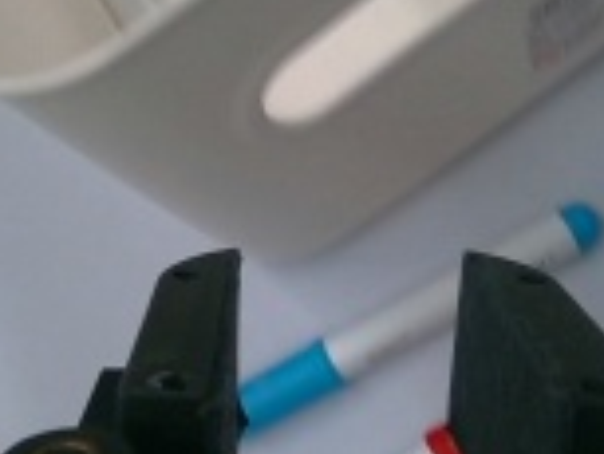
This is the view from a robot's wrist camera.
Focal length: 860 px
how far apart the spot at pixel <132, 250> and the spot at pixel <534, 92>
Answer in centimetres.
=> 15.2 cm.
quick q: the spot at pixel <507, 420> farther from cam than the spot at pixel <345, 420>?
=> No.
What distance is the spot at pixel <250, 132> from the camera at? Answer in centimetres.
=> 19.7 cm.
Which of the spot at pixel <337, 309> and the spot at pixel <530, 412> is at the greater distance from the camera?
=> The spot at pixel <337, 309>.
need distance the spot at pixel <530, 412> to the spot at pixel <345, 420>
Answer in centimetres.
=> 19.8 cm.
